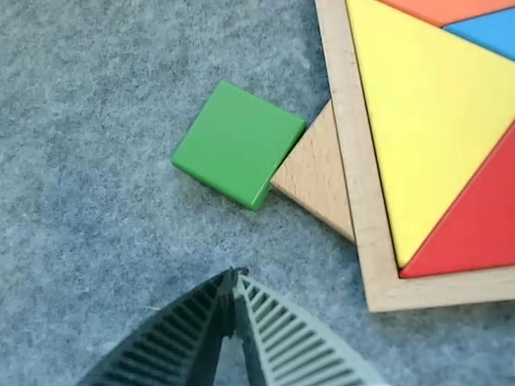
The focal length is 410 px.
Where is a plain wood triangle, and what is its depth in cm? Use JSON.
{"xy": [317, 179], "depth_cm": 13.7}
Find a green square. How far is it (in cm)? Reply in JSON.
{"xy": [238, 144], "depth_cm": 14.5}
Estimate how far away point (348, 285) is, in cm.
13.8
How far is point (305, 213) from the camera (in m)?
0.15
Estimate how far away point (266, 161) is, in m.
0.14
